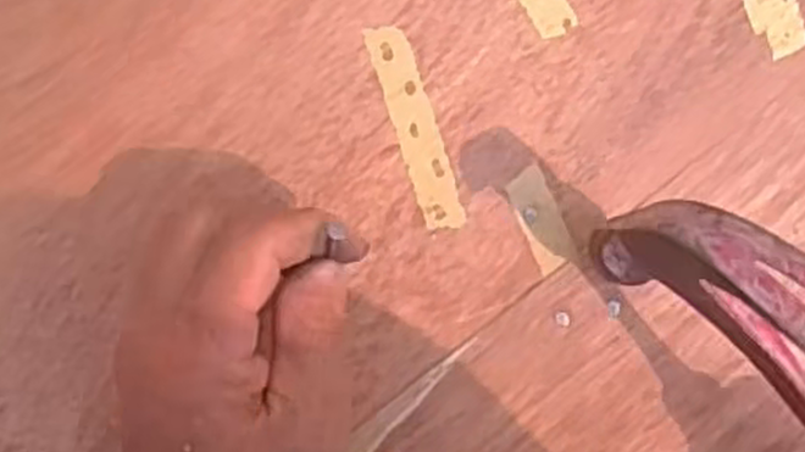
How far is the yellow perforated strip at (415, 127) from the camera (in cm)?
36.9
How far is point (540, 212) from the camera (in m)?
0.37
